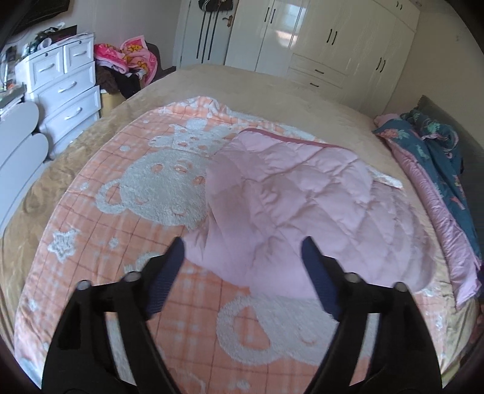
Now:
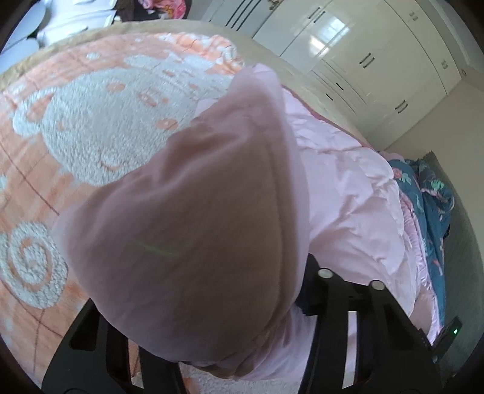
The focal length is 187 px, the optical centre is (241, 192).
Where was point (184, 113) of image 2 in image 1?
[205, 169]
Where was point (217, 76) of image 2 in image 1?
[213, 130]
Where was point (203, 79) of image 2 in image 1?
[205, 138]
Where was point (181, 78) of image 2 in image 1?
[191, 144]
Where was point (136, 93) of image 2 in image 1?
[172, 168]
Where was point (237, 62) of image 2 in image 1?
[223, 111]
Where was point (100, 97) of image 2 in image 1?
[152, 177]
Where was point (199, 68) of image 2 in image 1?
[199, 129]
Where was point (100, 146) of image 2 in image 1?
[169, 205]
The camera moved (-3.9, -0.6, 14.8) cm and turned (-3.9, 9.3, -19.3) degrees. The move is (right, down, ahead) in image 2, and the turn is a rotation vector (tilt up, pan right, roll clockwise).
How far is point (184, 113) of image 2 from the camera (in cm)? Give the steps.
Same point in image 1: (205, 169)
Lens distortion: too large to triangulate
Depth by eye ≈ 20.9 cm
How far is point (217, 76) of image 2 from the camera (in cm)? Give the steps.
Same point in image 1: (213, 130)
Lens distortion: too large to triangulate
Depth by eye ≈ 31.1 cm
